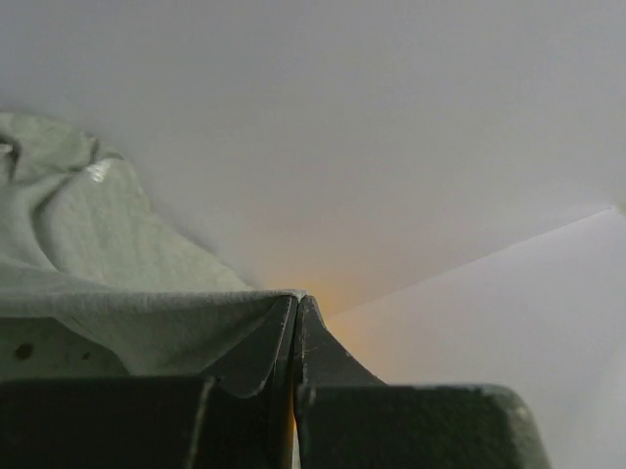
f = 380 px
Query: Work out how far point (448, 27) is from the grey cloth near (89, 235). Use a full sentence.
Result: A string stretched from point (448, 27) to the grey cloth near (89, 235) would measure 54.9cm.
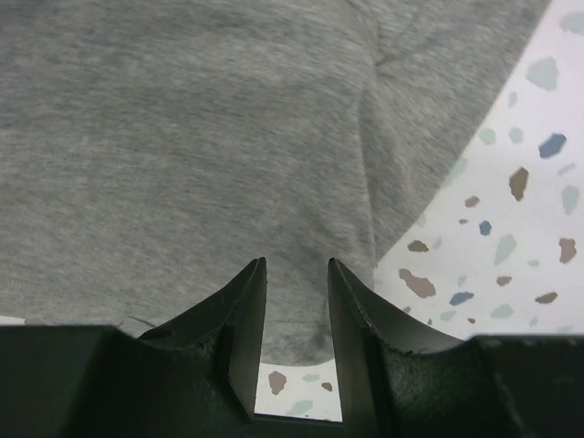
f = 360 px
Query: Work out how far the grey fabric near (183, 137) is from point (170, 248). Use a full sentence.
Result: A string stretched from the grey fabric near (183, 137) to point (170, 248) would measure 6.1cm.
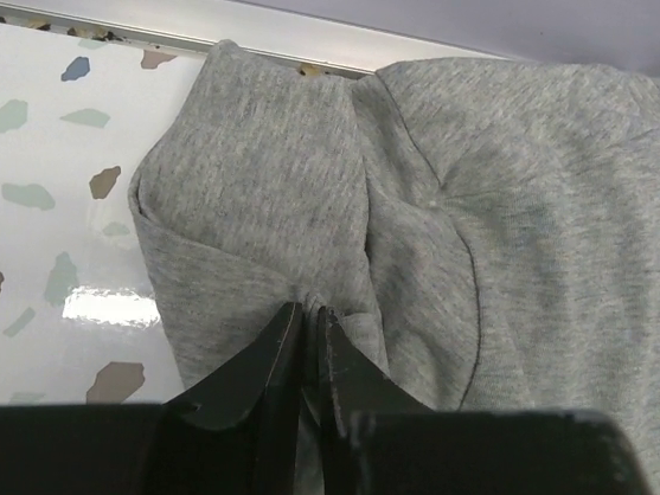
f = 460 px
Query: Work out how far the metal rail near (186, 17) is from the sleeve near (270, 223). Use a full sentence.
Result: A string stretched from the metal rail near (186, 17) to the sleeve near (270, 223) would measure 9.8cm.
